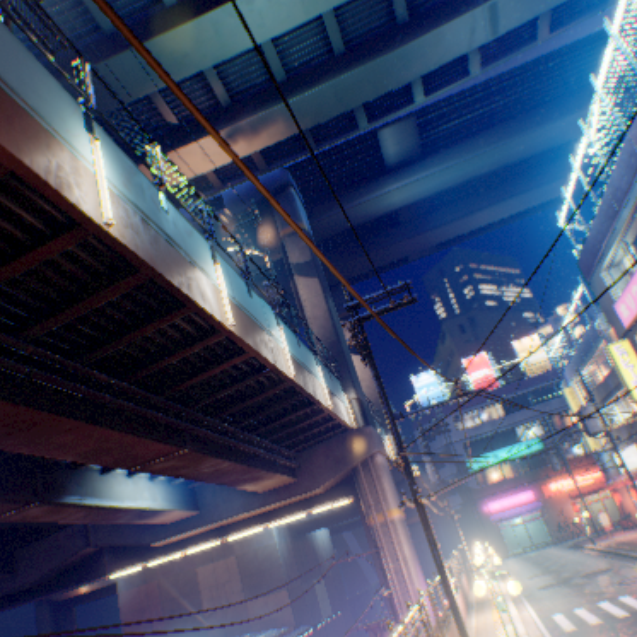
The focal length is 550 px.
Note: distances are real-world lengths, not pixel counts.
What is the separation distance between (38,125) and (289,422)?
17.1 metres

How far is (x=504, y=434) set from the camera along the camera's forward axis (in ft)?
184

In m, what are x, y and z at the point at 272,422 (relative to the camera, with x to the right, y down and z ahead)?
(-1.86, 4.24, 21.73)

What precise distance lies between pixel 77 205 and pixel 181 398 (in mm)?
9813

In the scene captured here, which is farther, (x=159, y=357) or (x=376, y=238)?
(x=376, y=238)

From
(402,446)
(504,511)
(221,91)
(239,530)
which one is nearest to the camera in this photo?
(402,446)

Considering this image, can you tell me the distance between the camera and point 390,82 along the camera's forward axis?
87.2 feet

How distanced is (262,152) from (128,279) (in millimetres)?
21818

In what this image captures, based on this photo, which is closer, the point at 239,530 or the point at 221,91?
the point at 221,91

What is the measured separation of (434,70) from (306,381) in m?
18.7

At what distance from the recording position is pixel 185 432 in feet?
55.5

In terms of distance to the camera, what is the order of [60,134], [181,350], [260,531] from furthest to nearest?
1. [260,531]
2. [181,350]
3. [60,134]

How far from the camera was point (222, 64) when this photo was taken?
82.4ft

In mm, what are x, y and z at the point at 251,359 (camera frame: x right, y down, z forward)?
(-2007, 1281, 16407)

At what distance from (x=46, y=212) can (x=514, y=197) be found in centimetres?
3803

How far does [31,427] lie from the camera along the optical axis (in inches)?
465

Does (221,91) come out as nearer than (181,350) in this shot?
No

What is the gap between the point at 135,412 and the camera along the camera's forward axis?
1403 cm

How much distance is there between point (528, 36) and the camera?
28.8 metres

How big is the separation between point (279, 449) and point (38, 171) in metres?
18.8

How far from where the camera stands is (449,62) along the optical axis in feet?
94.2

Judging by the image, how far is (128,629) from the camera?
3638 centimetres

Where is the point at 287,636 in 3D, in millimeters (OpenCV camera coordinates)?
(-1968, 20346, 33566)
